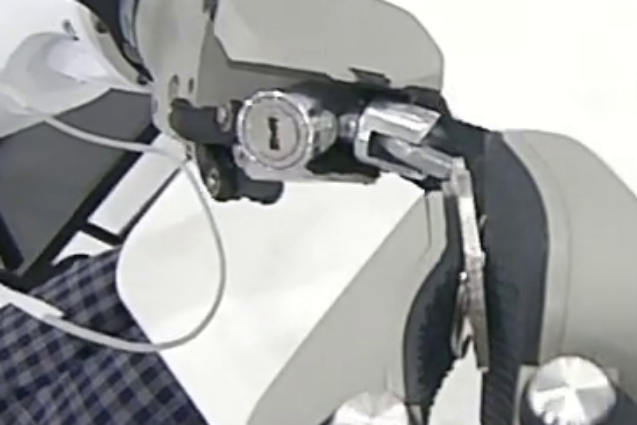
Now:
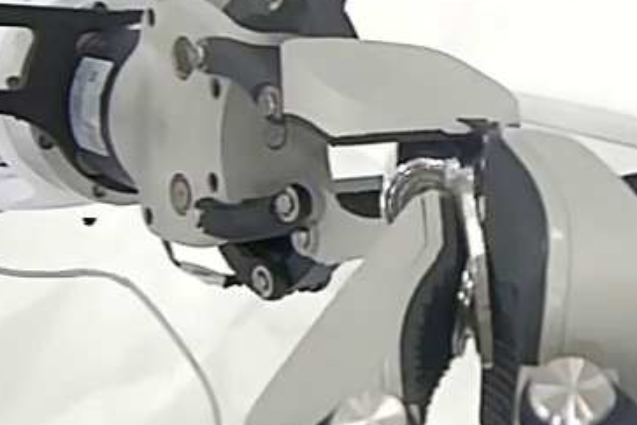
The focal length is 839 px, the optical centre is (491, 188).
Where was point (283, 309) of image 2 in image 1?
hidden
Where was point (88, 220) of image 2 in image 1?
hidden
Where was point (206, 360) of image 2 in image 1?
hidden
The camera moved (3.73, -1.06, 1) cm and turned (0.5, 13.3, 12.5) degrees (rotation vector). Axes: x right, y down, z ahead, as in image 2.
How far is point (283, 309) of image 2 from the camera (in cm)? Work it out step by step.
Match in image 1: hidden, so can't triangulate
Depth ≈ 50.8 cm
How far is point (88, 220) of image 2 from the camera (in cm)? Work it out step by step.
Match in image 1: hidden, so can't triangulate
Depth ≈ 58.4 cm
